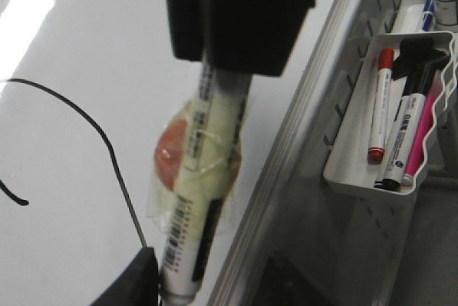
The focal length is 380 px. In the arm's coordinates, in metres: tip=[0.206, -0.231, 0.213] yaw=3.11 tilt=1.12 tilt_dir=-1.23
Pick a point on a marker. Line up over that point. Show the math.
Marker: pixel (385, 61)
Spot straight below the gripper: (211, 277)
Gap right in the image: about 0.067 m
Gap up in the image: about 0.330 m
Image right, in the arm's axes = (cos(yaw), sin(yaw)) = (cos(3.11), sin(3.11)) = (-1.000, 0.032)
Image up, in the arm's axes = (-sin(yaw), cos(yaw)) = (-0.032, -1.000)
Move = gap right * image right + gap up * image up = 0.067 * (-1.000, 0.032) + 0.330 * (-0.032, -1.000) = (-0.078, -0.328) m
Goal = tip + move = (0.206, -0.231) + (-0.078, -0.328) = (0.128, -0.559) m
Distance to move = sqrt((-0.078)^2 + (-0.328)^2) = 0.337 m
Lined up before moving (within 0.02 m)? 0.337 >= 0.02, so no
